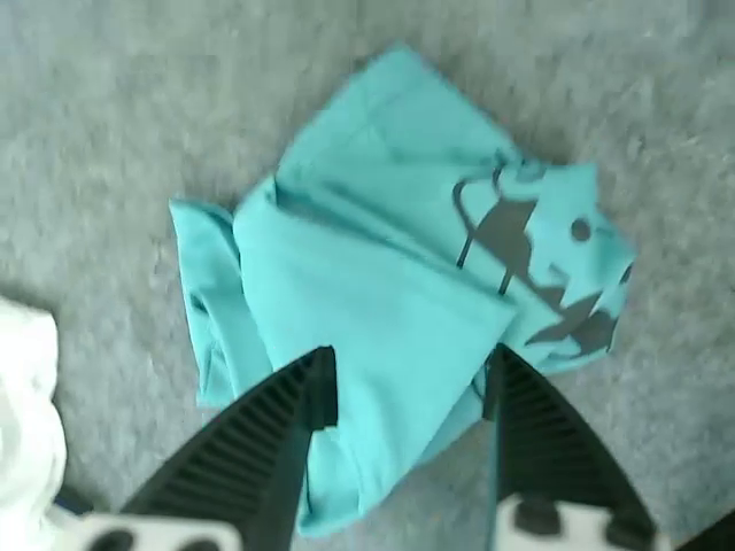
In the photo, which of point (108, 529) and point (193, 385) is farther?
point (193, 385)

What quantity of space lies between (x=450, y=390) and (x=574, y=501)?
13.8cm

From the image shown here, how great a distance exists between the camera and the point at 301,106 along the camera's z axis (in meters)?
0.25

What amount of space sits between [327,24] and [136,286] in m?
0.16

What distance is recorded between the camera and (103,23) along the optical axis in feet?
0.81

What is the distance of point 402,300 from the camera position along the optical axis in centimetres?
21.5

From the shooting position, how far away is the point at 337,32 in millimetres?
242

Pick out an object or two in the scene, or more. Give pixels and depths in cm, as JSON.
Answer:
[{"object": "teal shirt", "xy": [391, 288], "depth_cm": 21.4}]

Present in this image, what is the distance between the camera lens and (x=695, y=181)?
0.779 feet

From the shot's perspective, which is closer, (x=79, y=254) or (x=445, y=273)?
(x=445, y=273)

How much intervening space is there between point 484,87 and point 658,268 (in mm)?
117

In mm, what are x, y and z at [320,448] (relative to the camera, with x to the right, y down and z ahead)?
(-20, 78, 237)

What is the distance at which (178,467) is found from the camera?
8.9cm

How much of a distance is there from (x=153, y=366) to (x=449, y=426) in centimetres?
15.0

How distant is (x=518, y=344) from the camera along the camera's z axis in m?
0.22

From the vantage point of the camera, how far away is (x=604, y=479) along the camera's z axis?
3.33 inches

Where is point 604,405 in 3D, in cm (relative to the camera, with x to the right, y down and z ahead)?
(11.5, 6.2, 25.0)
